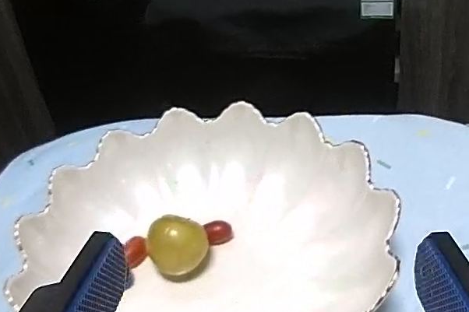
Range to the yellow-green round fruit? No need to be exact. Answer: about 33 centimetres
how far apart the yellow-green round fruit seen at (178, 245) and the white scalloped bowl seen at (278, 305)
No need to be exact. Answer: about 8 centimetres
Confirm or deny: the yellow-green round fruit is wider than 11 centimetres. Write 1 for yes and 0 for no. Answer: 0
What is the depth value of the white scalloped bowl? No need to be exact. Answer: about 32 centimetres
